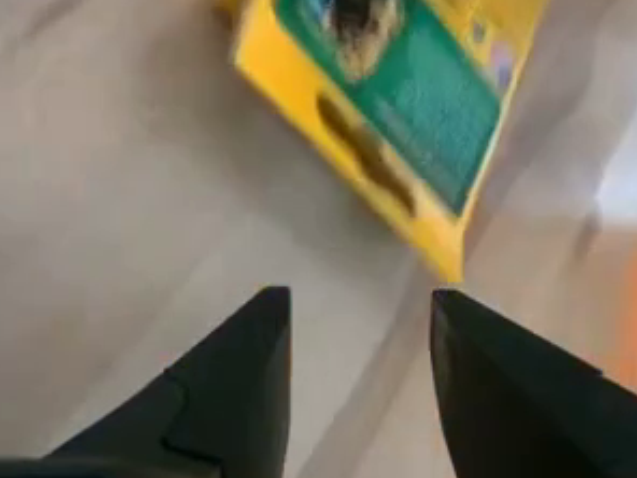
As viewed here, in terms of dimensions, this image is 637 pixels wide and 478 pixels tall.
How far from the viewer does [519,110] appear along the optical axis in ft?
0.610

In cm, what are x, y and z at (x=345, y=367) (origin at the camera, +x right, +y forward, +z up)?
(0.5, 14.0, -2.5)

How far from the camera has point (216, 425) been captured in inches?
2.58

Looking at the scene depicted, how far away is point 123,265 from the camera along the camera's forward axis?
0.348ft

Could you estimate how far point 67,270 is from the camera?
0.328ft

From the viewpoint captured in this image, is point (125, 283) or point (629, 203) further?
point (629, 203)

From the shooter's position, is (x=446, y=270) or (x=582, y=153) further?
(x=582, y=153)

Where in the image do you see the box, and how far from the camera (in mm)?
(401, 18), 133 mm

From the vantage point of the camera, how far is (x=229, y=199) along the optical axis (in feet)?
0.393

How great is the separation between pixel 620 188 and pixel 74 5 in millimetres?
188

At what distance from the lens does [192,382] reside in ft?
0.244

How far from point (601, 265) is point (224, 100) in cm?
14.8

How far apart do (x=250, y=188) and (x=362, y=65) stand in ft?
0.099

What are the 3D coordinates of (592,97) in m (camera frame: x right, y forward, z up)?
(0.085, 0.216, 0.044)

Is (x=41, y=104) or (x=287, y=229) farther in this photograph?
(x=287, y=229)

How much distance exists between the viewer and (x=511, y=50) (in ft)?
0.526

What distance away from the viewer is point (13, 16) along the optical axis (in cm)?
9.3

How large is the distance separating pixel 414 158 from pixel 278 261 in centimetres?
3.4
